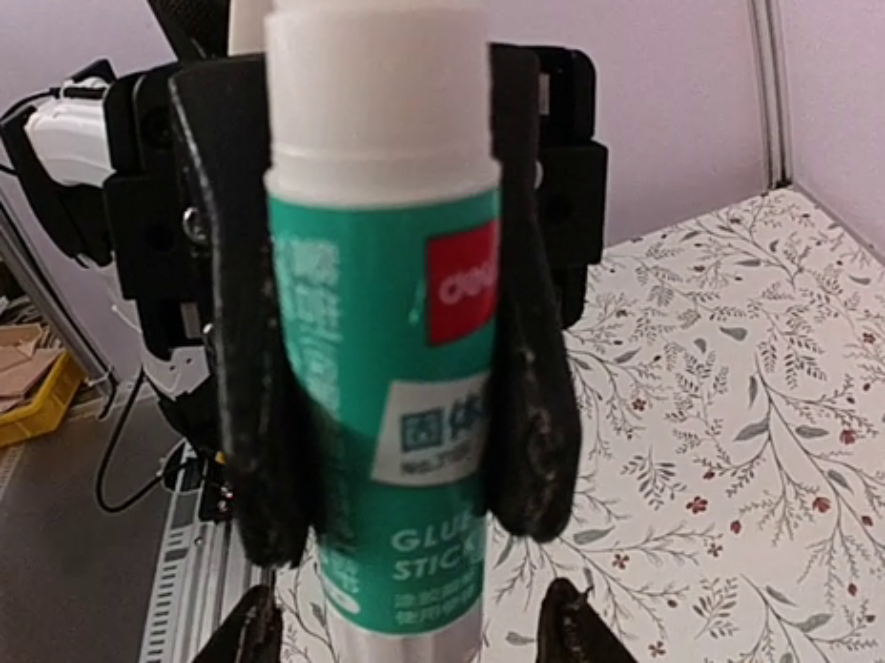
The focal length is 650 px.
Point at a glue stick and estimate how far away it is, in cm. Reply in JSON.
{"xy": [382, 181], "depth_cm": 4.6}
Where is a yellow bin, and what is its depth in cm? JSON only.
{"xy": [35, 420], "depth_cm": 85.2}
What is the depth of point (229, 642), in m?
0.074
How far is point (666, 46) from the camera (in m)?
0.720
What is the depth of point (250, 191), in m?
0.073
